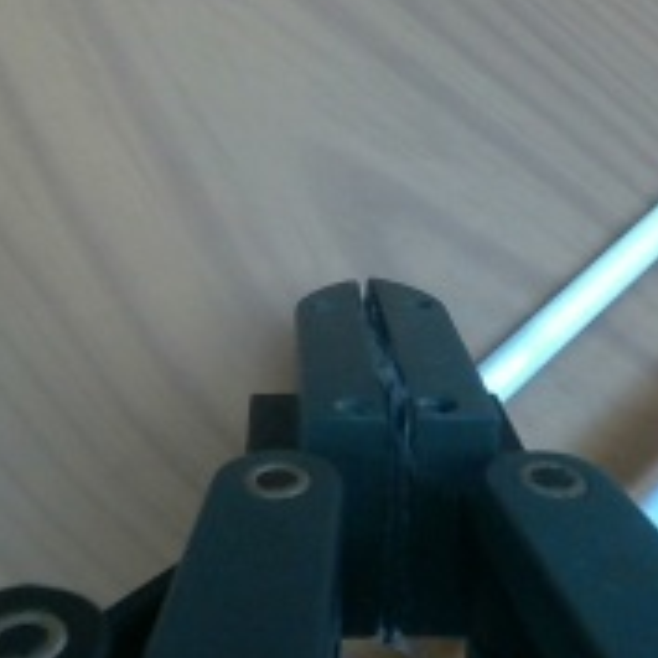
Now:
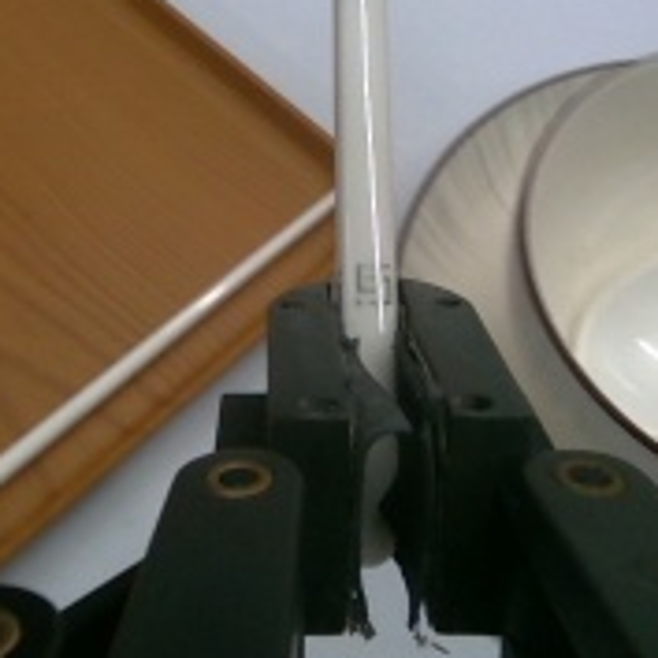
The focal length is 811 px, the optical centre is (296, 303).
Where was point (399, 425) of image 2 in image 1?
on the gripper
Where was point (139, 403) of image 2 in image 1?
out of view
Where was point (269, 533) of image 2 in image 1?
on the gripper
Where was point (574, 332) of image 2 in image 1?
out of view
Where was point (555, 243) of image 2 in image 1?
out of view
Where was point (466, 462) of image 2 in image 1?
on the gripper
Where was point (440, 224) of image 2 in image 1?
out of view
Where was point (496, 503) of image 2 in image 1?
on the gripper
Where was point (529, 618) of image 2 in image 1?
on the gripper
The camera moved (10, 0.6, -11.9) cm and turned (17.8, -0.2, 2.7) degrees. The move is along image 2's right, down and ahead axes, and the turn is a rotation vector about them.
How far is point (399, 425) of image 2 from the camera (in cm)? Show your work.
Match in image 1: it moves with the camera, so can't triangulate
Estimated depth ≈ 8.7 cm
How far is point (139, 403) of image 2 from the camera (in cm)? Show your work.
Match in image 1: out of view, so can't triangulate
Estimated depth ≈ 23.0 cm
